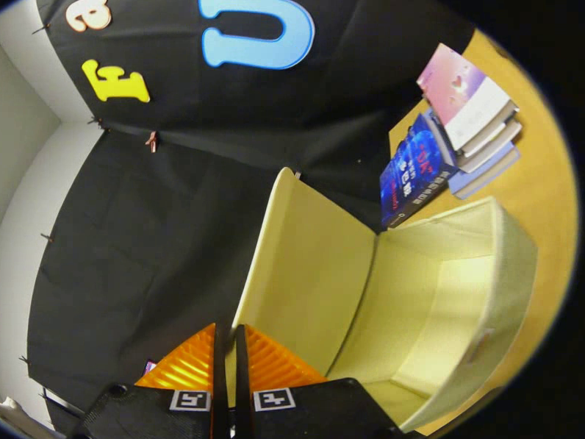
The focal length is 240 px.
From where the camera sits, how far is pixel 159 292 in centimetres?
85.1

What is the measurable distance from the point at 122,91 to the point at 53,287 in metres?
1.205

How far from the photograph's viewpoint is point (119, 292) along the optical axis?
0.817 metres

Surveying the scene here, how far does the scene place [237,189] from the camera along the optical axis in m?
1.026

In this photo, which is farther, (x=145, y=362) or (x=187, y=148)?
(x=187, y=148)

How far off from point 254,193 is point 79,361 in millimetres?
1346

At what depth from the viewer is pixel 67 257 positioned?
0.808 metres

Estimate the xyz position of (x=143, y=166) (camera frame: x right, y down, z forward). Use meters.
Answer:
(-0.734, -0.322, 1.024)

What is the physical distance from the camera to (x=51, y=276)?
751mm

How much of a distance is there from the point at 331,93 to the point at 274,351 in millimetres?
791

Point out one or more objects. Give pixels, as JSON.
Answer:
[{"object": "cream storage box", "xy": [497, 284]}, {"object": "yellow table", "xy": [542, 173]}]

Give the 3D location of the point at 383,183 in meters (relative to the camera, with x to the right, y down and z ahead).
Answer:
(0.266, -0.117, 0.656)

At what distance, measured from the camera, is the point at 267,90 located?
698mm

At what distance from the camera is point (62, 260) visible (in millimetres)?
796

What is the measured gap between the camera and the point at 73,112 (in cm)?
114.1

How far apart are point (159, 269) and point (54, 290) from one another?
68.4 cm

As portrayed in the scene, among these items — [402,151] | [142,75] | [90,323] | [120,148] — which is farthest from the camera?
[120,148]

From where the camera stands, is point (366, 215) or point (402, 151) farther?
point (366, 215)
